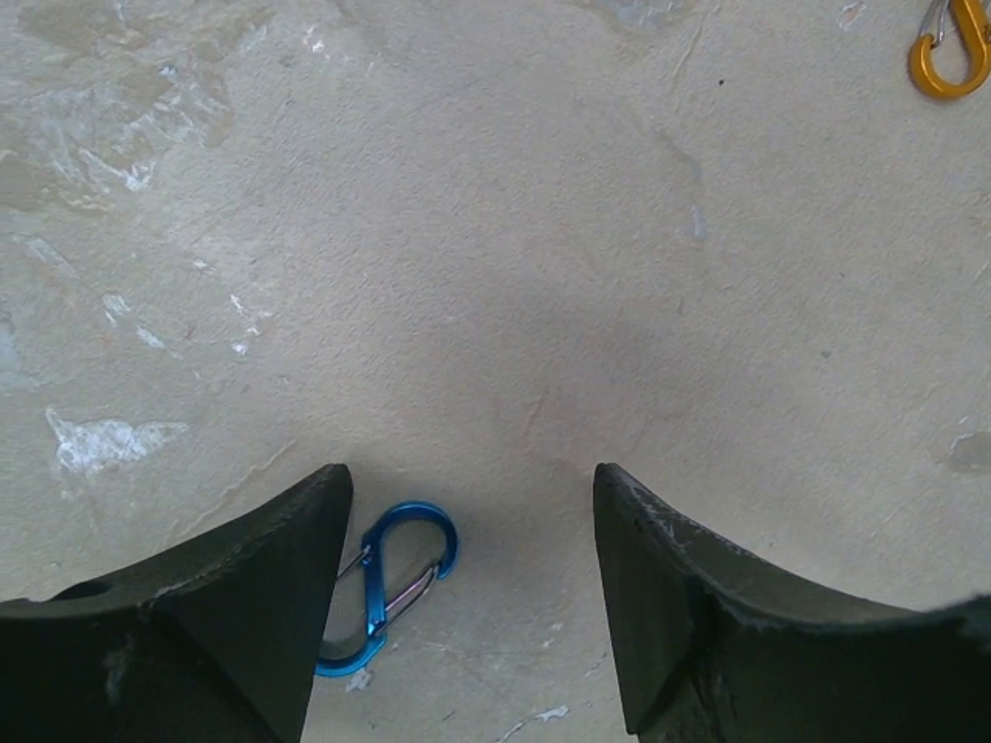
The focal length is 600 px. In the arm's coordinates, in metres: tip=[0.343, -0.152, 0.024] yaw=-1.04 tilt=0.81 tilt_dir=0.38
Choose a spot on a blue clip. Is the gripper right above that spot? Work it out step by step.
Blue clip: pixel (414, 510)
Spot straight below the gripper: (466, 470)
Error right in the picture ≈ -0.014 m
Error up in the picture ≈ -0.009 m
Picture right, in the arm's axes = (cos(yaw), sin(yaw)) = (cos(-1.04), sin(-1.04)) = (0.506, -0.862)
Picture up, in the arm's axes = (-sin(yaw), cos(yaw)) = (0.862, 0.506)
Move = error right * picture right + error up * picture up = -0.014 * (0.506, -0.862) + (-0.009) * (0.862, 0.506) = (-0.015, 0.008) m
Goal = tip + move = (0.343, -0.152) + (-0.015, 0.008) = (0.328, -0.144) m
Distance to move = sqrt((-0.015)^2 + 0.008^2) = 0.017 m
Lined up (within 0.02 m)? 0.017 < 0.02, so yes
